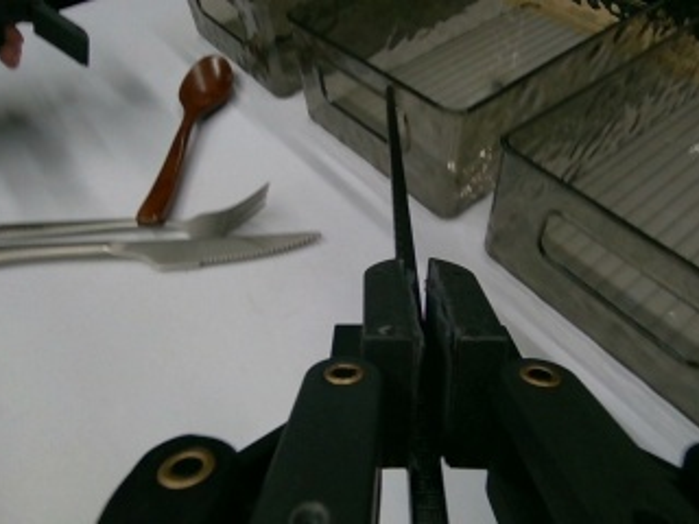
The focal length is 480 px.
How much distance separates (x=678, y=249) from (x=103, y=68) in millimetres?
472

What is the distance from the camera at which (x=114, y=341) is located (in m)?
0.255

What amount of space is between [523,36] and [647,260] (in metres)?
0.300

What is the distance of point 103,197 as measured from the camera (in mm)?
326

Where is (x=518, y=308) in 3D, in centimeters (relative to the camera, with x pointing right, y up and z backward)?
(8.7, -2.4, -23.9)

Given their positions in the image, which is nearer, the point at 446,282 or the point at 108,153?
the point at 446,282

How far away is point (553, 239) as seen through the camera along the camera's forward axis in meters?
0.215

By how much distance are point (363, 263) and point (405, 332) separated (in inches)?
7.72

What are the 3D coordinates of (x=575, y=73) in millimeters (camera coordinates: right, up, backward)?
(128, 107, -262)

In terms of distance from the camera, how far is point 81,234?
0.990 ft

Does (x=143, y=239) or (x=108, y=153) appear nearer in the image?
(x=143, y=239)

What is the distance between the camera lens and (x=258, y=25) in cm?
33.3

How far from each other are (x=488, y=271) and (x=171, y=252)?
18.3 centimetres

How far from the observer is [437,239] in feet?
0.896

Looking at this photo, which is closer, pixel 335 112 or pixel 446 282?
pixel 446 282

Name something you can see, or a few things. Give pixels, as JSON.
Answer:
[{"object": "chopstick", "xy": [396, 164]}]

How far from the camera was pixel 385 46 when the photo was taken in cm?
37.4

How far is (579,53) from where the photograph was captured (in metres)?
0.252
